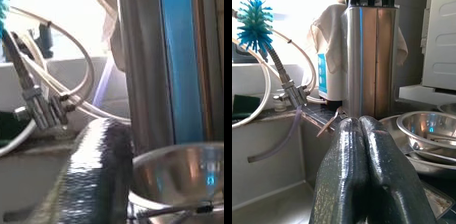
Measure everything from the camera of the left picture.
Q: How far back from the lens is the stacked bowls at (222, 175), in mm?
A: Its depth is about 310 mm.
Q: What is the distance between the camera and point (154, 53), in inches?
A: Its depth is about 17.2 in.
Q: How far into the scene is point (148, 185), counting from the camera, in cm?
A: Maybe 30.9 cm.
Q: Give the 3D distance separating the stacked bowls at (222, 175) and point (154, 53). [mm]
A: My estimate is 176 mm.
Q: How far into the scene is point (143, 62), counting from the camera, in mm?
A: Approximately 446 mm.
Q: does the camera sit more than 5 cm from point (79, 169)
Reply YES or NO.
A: YES
